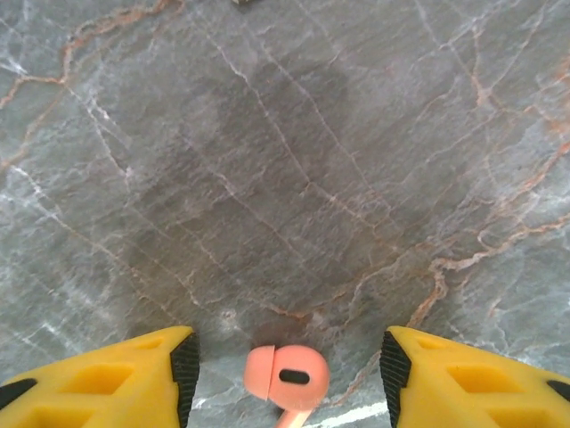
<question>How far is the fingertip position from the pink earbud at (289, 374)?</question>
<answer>0.9 cm</answer>
